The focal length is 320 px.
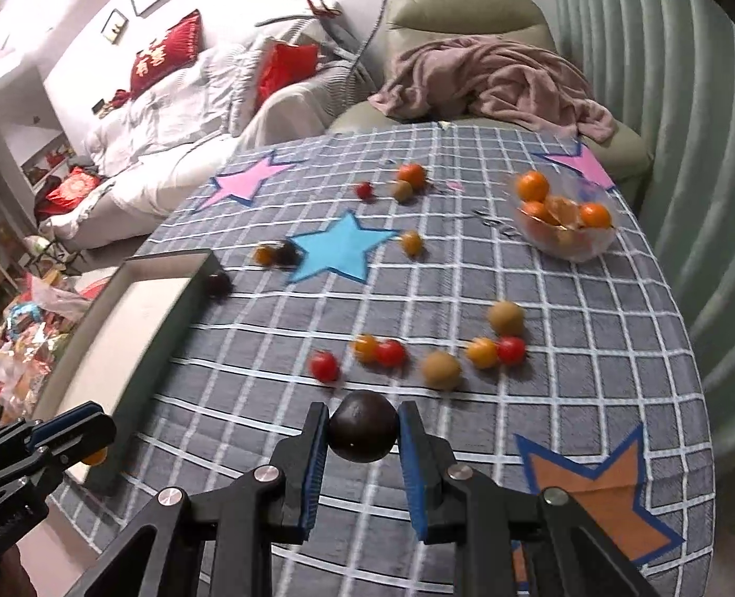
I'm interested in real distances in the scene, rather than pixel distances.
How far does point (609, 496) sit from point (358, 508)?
0.542 feet

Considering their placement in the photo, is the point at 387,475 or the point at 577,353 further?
the point at 577,353

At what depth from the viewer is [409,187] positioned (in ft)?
1.226

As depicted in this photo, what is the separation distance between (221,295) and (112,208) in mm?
1752

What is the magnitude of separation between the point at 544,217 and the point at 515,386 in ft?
0.530

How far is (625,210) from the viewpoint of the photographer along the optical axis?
0.308 metres

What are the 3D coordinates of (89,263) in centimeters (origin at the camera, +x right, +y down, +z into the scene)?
(-229.6, -37.0, 193.5)

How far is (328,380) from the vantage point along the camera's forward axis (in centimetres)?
22.7

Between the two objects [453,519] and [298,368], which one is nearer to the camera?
[453,519]

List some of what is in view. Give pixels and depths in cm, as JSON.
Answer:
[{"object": "dark round fruit", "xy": [363, 432], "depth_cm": 10.2}]

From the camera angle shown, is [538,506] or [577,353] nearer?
[538,506]

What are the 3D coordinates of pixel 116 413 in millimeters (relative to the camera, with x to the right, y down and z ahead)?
(-221, 94, 206)

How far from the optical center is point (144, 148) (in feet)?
5.359

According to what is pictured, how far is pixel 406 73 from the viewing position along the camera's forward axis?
2.552ft

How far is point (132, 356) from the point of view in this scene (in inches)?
11.47

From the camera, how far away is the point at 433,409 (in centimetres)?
20.3

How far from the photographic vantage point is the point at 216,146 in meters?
1.122

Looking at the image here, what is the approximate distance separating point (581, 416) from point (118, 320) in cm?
51.7
